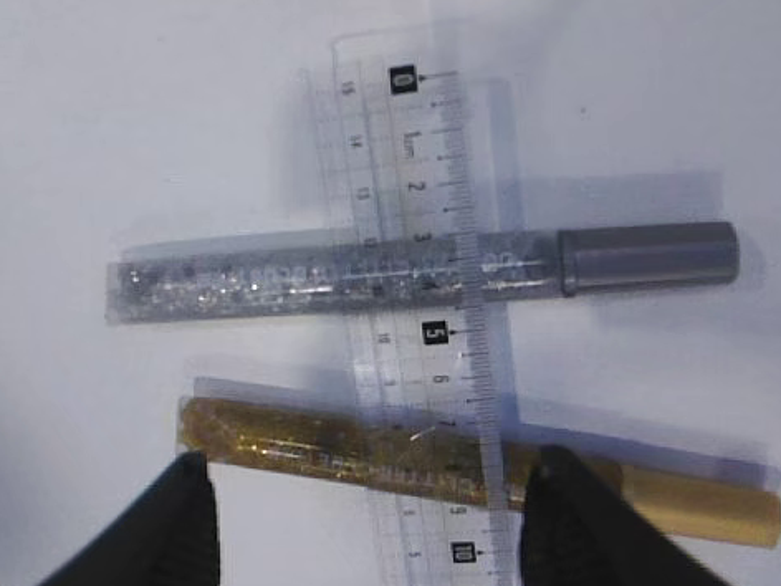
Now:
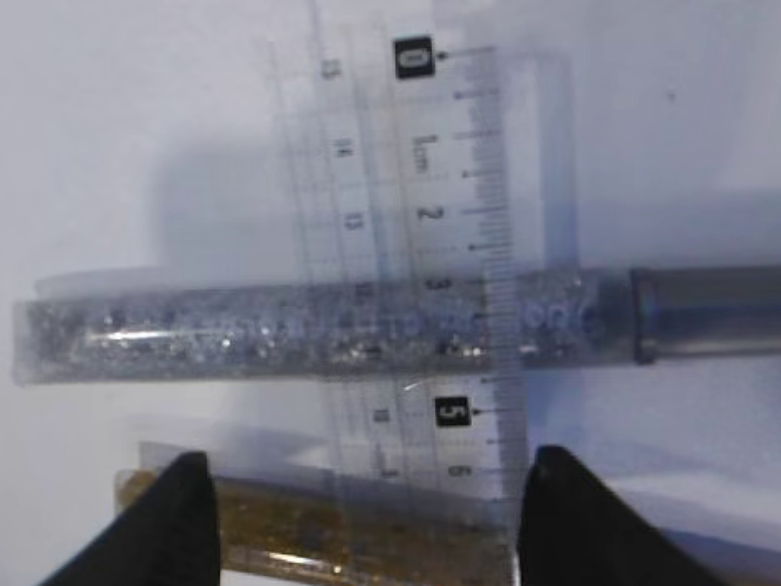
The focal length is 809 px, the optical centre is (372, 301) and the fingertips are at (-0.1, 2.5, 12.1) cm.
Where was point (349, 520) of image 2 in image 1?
[359, 424]
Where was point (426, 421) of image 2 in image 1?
[416, 341]
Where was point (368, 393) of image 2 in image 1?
[373, 321]
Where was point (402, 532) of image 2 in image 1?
[399, 430]
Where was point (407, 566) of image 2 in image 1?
[404, 458]
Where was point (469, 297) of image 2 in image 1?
[444, 246]
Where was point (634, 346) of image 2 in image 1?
[561, 283]
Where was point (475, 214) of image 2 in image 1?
[447, 186]
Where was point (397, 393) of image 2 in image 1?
[395, 320]
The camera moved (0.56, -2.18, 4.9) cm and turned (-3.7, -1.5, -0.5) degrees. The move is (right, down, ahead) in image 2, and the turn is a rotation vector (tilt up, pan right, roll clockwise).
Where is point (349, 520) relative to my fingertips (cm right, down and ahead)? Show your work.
In image 1: (359, 424)
Lens distortion: small
Corrected for the turn = (359, 424) rotated by (3.7, 1.5, 0.5) degrees = (379, 371)
Shift in y = 371 - 520 = -149 px
Pixels from centre = 371 - 301 = 70 px
Depth = (focal length · move down - pixels from centre · move ahead) / shift = (809 · (-2.18) - 70 · 4.9) / (-149) = (-1763.62 - 343) / (-149) = -2106.62 / (-149) = 14.1 cm
Right of the camera = (x - centre x) · depth / focal length = (349 - 372) · 14.1 / 809 = -0.4 cm
Down from the camera = (y - centre y) · depth / focal length = (520 - 301) · 14.1 / 809 = 3.8 cm
Offset = (right, down, depth) - fingertips = (-0.4, 3.8, 14.1) - (-0.1, 2.5, 12.1) = (-0.3, 1.3, 2.0) cm
Between the fingers? no
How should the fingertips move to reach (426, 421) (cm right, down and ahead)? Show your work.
In image 1: (416, 341)
Lens distortion: small
Corrected for the turn = (416, 341) rotated by (3.7, 1.5, 0.5) degrees = (437, 289)
Shift in y = 289 - 421 = -132 px
Pixels from centre = 289 - 301 = -12 px
Depth = (focal length · move down - pixels from centre · move ahead) / shift = (809 · (-2.18) - (-12) · 4.9) / (-132) = (-1763.62 - (-58.8)) / (-132) = -1704.82 / (-132) = 12.9 cm
Right of the camera = (x - centre x) · depth / focal length = (426 - 372) · 12.9 / 809 = 0.9 cm
Down from the camera = (y - centre y) · depth / focal length = (421 - 301) · 12.9 / 809 = 1.9 cm
Offset = (right, down, depth) - fingertips = (0.9, 1.9, 12.9) - (-0.1, 2.5, 12.1) = (1.0, -0.6, 0.8) cm
Between the fingers? maybe
